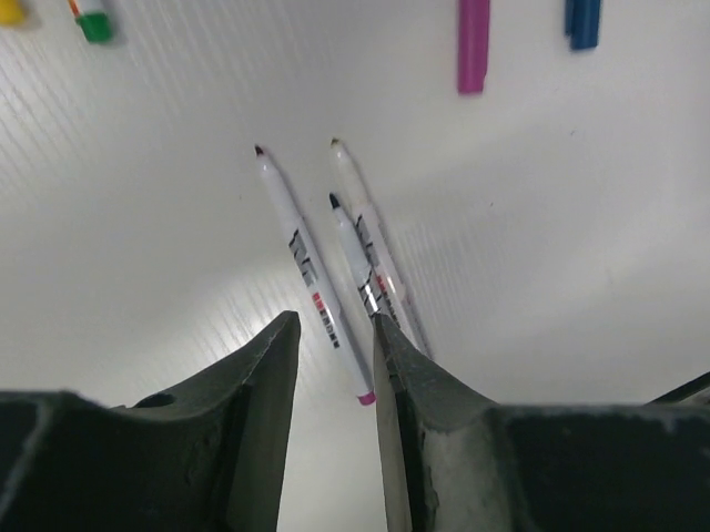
Depth of the purple cap located at x=474, y=44 from the viewer, in mm? Leave out the unit.
Answer: 177
camera to the spot at pixel x=701, y=292 longer than camera to the blue cap located at x=582, y=20?
Answer: Yes.
Given the spot at pixel x=245, y=259 and the spot at pixel x=530, y=369, return the one closer to the camera.
Answer: spot at pixel x=245, y=259
Depth order question: does the spot at pixel x=88, y=222 come after the spot at pixel x=609, y=355 going away from the camera?
Answer: No.
i need the depth for the spot at pixel x=310, y=187
[mm] Leave out the unit.
Answer: 186
